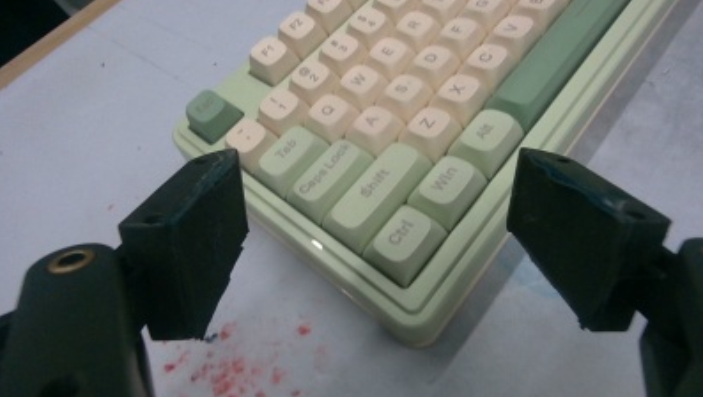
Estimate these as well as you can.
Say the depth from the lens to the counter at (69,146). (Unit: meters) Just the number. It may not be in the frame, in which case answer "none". 0.242
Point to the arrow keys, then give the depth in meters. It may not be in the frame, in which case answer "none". none
